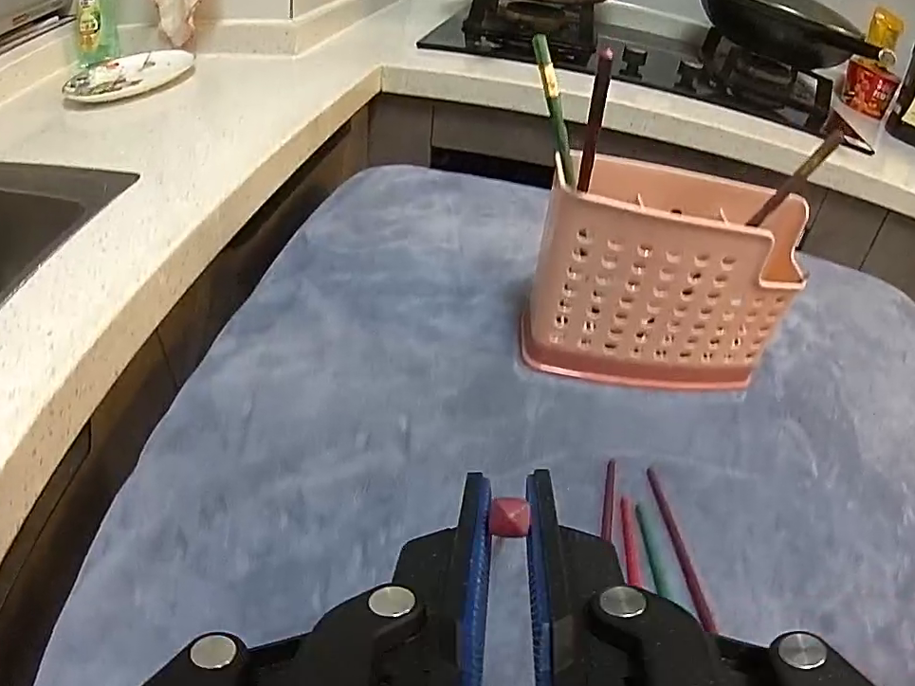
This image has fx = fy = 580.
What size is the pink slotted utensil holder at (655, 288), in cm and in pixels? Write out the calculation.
Real span ≈ 16.0 cm
Edge pixels: (646, 388), (689, 171)
Span in pixels = √((689 - 646)² + (388 - 171)²) = 221 px
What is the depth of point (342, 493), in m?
0.32
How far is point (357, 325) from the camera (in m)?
0.43
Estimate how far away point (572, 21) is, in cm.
94.5
